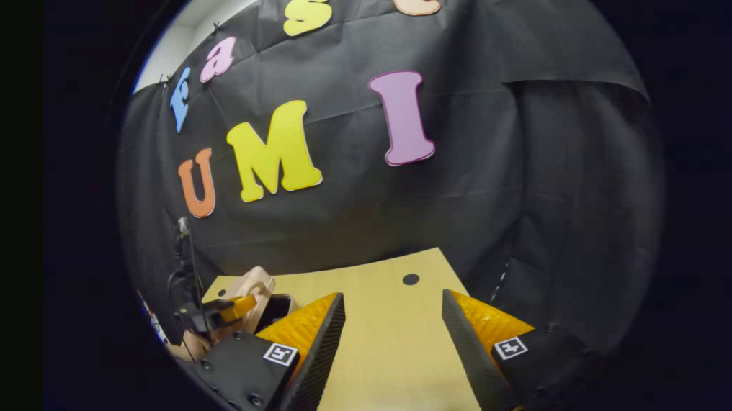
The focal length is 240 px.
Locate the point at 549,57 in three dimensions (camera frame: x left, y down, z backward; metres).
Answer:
(-0.610, -0.572, -0.423)

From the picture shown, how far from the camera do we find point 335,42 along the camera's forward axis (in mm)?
605

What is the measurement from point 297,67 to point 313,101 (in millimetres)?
184

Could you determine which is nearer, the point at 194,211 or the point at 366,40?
the point at 366,40

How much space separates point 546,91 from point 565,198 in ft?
1.445

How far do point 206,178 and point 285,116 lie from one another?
0.462 m

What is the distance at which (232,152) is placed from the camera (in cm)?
74.8

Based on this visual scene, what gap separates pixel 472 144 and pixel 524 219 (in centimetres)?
41.5

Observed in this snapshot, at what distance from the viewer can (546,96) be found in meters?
0.522

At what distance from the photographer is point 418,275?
2.183 ft

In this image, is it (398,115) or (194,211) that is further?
(194,211)

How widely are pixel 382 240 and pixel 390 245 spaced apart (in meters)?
0.037

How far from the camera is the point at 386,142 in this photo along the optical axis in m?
0.654

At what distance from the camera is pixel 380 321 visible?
51.9cm

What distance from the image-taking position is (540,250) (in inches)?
27.36

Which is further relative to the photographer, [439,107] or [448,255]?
[448,255]

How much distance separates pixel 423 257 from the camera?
2.463 feet

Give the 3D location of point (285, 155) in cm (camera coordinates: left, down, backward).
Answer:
(27.0, -18.2, -71.4)

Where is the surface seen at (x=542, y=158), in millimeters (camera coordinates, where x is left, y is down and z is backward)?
(-627, -184, -625)

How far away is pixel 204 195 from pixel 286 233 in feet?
1.396

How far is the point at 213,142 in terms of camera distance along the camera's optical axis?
73.9cm
